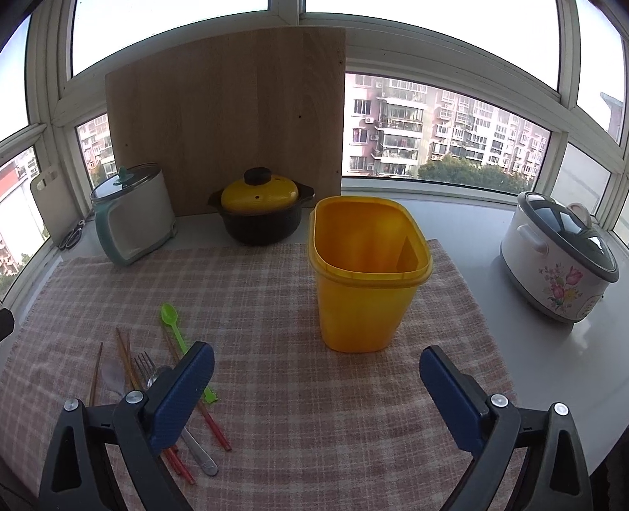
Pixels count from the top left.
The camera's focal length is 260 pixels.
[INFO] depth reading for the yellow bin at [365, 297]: 22 cm
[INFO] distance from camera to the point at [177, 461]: 17 cm
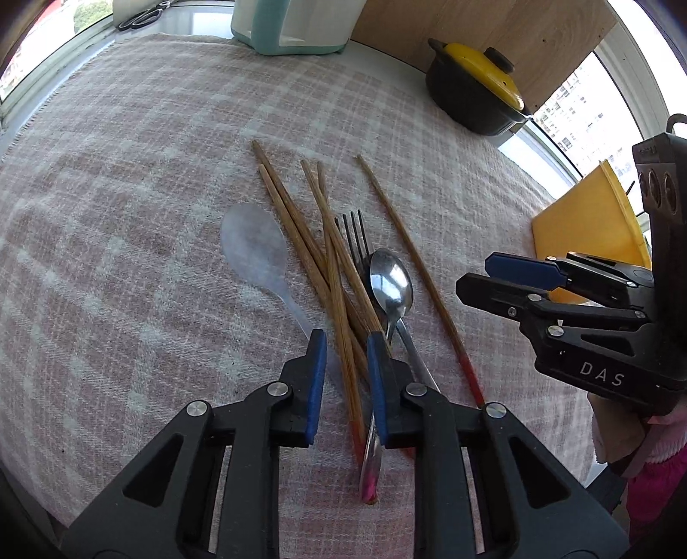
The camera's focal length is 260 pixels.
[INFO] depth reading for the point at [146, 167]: 14 cm
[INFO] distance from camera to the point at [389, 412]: 7 cm
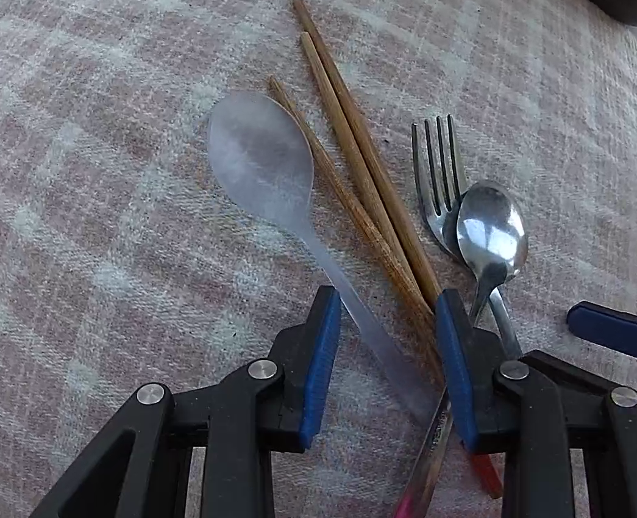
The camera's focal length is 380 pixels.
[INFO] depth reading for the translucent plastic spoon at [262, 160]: 14 cm
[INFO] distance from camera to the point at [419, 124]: 15 cm
